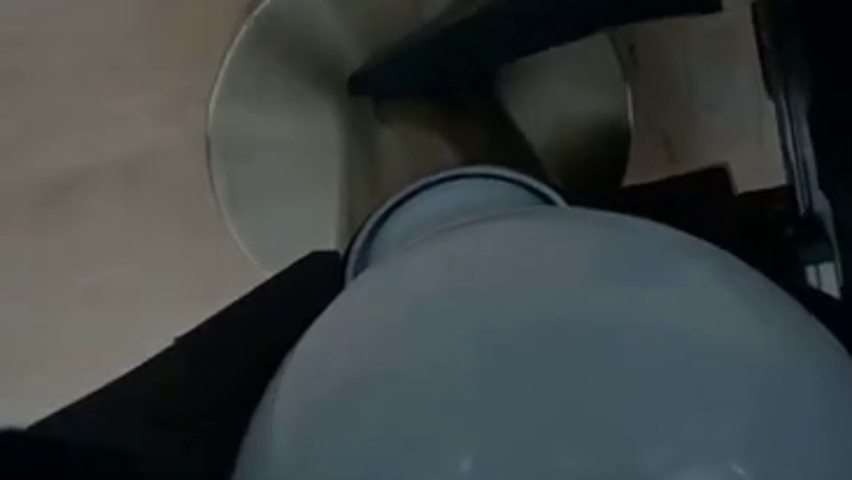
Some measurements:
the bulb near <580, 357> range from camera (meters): 0.057
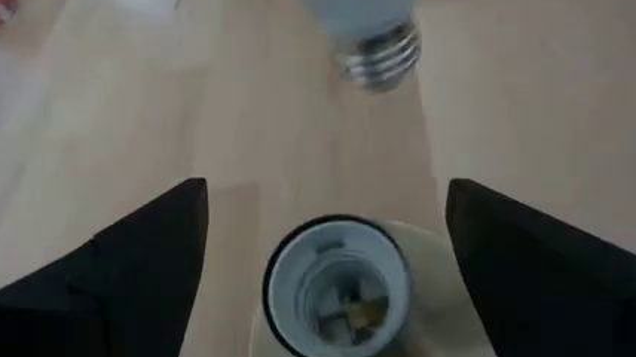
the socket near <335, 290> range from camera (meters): 0.136
